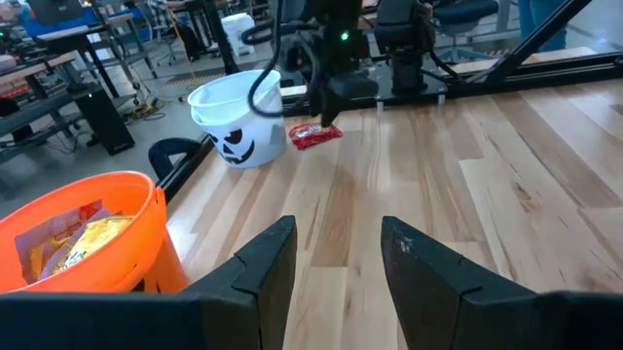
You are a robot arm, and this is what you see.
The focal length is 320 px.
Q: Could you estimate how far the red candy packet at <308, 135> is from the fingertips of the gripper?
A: 17.2 inches.
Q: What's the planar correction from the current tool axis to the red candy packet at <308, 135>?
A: Left by 0.8 inches, down by 2.4 inches.
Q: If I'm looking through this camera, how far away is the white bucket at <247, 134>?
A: 18.2 inches.
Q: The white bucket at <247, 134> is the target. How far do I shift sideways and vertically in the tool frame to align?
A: Left by 4.2 inches, down by 1.7 inches.
